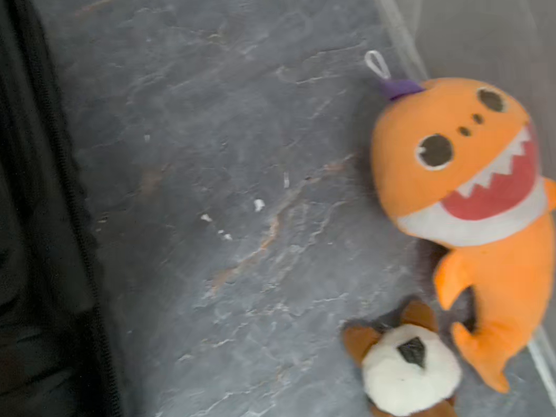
**Is the spot at (280, 34) in front of the spot at (513, 261), as seen from the camera?
a. No b. Yes**
a.

**From the camera, how far is the spot at (490, 18)?
a. 34.3 cm b. 66.3 cm c. 127.9 cm**
a.

**What distance separates the spot at (259, 103) from the camera?
a. 17.6 cm b. 34.1 cm c. 127.6 cm d. 65.9 cm**
b.

